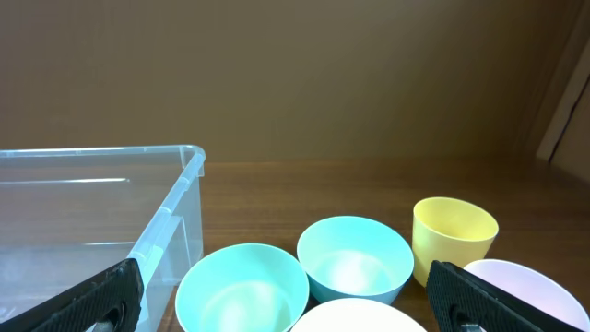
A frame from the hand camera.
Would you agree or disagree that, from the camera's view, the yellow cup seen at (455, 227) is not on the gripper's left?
Agree
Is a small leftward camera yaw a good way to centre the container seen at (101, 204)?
Yes
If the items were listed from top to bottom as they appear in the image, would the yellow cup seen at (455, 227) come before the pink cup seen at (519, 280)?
Yes
